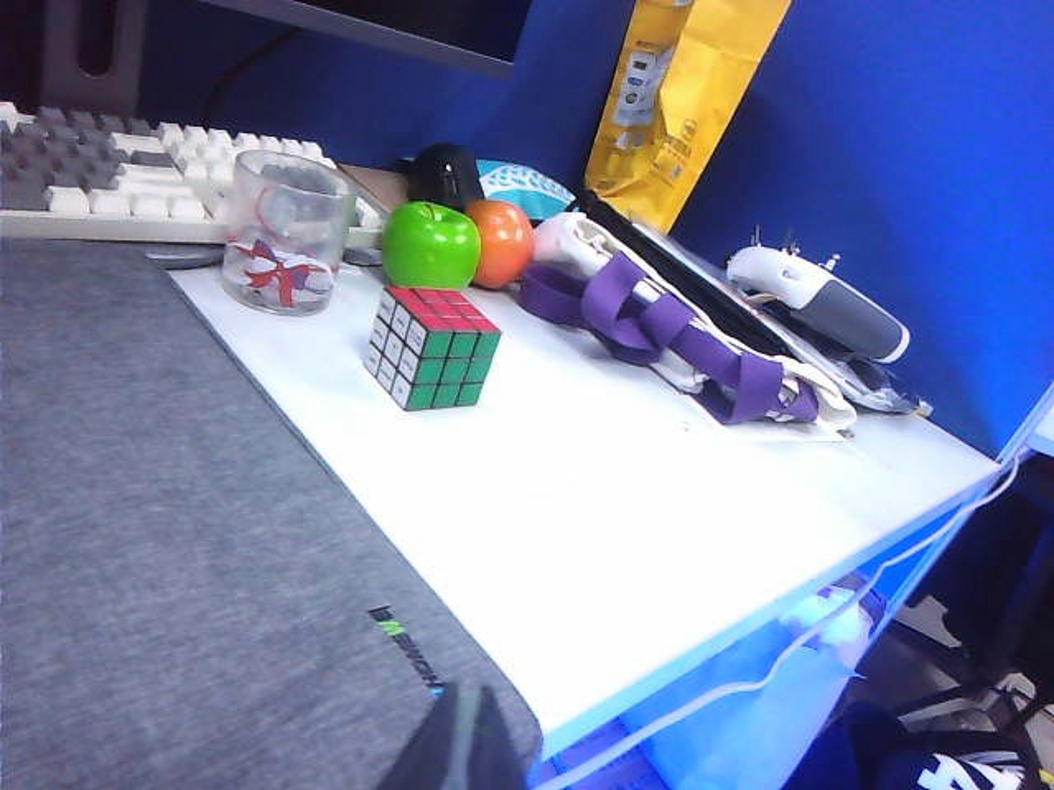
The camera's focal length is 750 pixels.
Judging by the image, how wide do you think the cube seen at column 433, row 344 is in centimeters? Leave out the unit.
Answer: 7.9
Of the two, the green apple seen at column 430, row 246 and the cube seen at column 433, row 344, which is closest to the camera?
Answer: cube
How far does the cube seen at column 433, row 344 sit from the green apple seen at column 430, row 246 in centimeters? Leave out the unit.
Answer: 16.6
